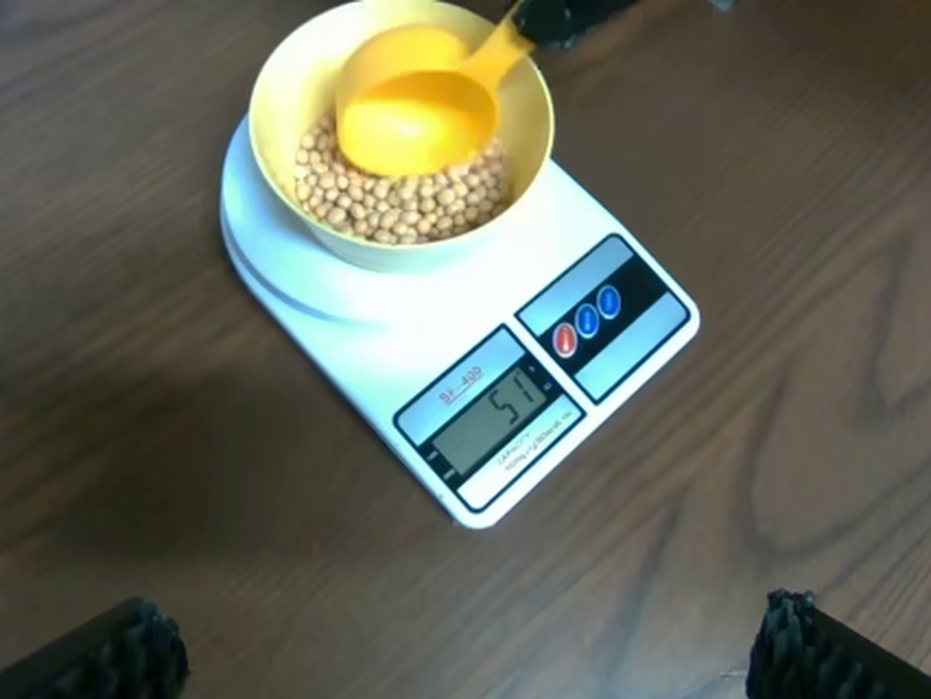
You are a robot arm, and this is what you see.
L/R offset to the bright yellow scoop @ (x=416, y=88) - Left: 2.2 centimetres.
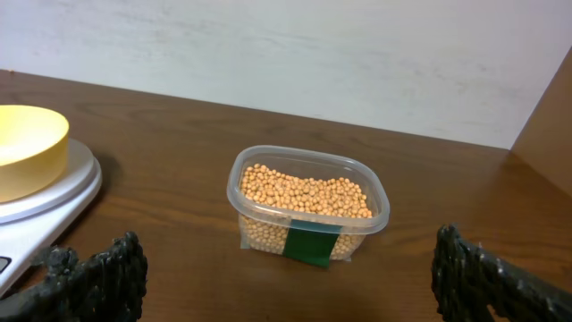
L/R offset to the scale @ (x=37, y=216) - Left: 22.8 centimetres.
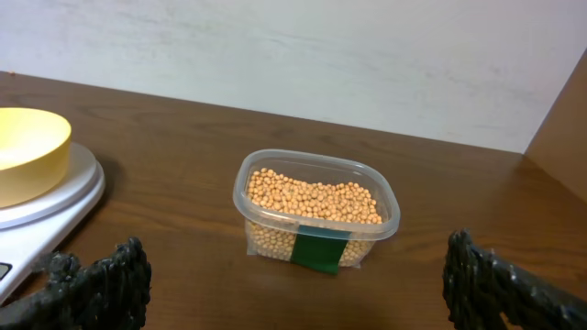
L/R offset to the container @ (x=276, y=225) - Left: 1.3 centimetres.
